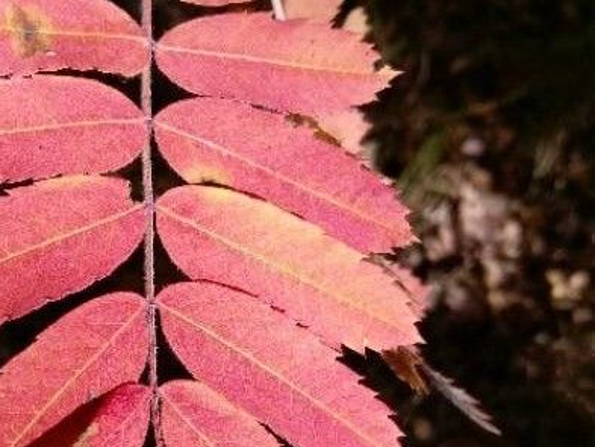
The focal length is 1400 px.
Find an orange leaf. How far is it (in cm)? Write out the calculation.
Location: (285, 265)
Edges: (158, 202), (418, 335)
Size in pixels = √((418 - 158)² + (335 - 202)²) = 292 px
True size ≈ 4.8 cm
Depth = focal length × true size / size in pixels = 1400 × 4.8 / 292 = 23.0 cm
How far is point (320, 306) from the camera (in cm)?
22.6
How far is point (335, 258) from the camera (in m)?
0.228
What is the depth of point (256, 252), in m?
0.229
